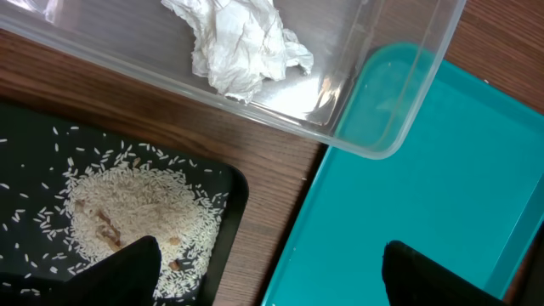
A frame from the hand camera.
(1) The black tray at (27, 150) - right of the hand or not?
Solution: no
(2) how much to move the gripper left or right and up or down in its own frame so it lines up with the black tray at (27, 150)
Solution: 203 millimeters left, 25 millimeters down
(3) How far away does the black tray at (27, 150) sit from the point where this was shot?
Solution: 227 millimeters
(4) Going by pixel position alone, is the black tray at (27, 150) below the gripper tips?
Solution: no
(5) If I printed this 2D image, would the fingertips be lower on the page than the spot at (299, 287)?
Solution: no
